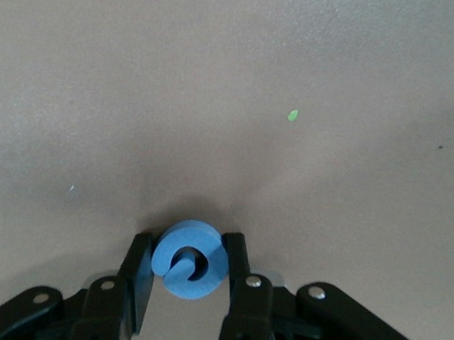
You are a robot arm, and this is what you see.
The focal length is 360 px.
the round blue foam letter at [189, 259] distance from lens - 15.0 cm
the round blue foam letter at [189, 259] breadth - 3.2 cm
